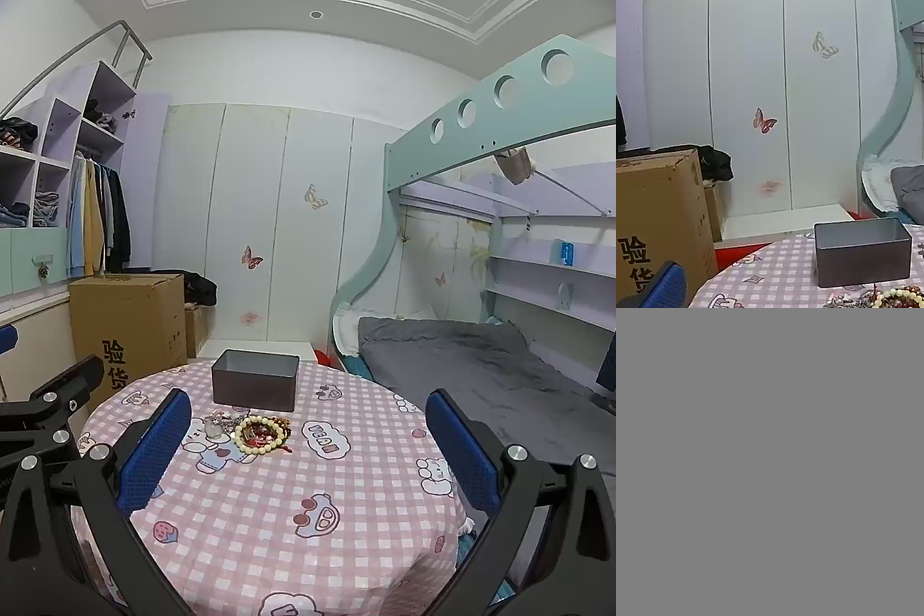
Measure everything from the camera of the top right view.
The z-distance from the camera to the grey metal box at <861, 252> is 43.9 centimetres.
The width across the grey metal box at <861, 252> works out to 14.5 centimetres.
